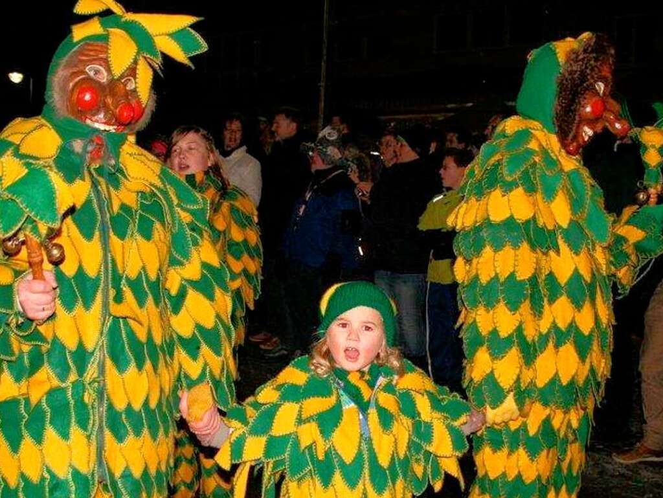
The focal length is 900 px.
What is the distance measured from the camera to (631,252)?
382 cm

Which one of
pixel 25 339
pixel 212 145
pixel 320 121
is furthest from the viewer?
pixel 320 121

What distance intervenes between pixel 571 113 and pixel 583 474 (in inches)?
103

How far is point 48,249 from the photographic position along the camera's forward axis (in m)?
2.15

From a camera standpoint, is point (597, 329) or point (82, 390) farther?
point (597, 329)

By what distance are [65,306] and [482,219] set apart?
1.64 meters

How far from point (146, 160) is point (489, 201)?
52.0 inches

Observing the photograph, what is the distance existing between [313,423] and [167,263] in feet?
2.41

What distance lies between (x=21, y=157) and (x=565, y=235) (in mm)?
2018

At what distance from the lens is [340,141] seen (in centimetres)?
719

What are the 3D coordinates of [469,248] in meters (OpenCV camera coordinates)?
(0.52, 0.00, 3.41)

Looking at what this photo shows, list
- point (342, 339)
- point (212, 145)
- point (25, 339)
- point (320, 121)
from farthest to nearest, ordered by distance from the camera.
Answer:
point (320, 121)
point (212, 145)
point (342, 339)
point (25, 339)

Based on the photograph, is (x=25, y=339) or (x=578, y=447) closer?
(x=25, y=339)

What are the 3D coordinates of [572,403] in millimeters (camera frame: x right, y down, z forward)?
(904, 582, 3373)

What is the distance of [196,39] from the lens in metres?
2.82

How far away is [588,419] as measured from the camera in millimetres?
3523

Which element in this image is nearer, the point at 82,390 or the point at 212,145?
the point at 82,390

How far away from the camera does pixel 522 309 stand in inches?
128

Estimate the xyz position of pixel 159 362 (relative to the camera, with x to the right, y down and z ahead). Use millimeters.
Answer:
(-498, 328, 2598)

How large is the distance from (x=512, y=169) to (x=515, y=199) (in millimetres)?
116

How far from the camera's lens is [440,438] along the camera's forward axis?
10.2 ft

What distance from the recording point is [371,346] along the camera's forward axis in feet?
10.4

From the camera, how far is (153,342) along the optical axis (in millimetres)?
2555
